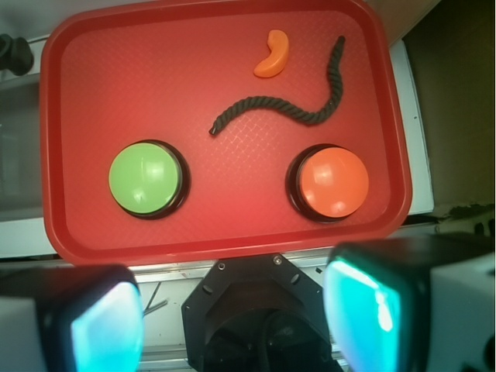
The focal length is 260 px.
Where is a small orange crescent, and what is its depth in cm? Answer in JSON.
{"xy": [280, 54], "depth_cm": 29.6}
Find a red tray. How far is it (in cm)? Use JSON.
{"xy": [78, 225], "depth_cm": 30.0}
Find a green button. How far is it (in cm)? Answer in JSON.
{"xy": [146, 178], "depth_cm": 26.8}
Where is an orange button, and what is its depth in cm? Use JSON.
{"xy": [332, 180], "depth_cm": 26.2}
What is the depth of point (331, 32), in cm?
31.3
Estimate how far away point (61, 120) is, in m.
0.307
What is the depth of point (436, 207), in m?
0.318
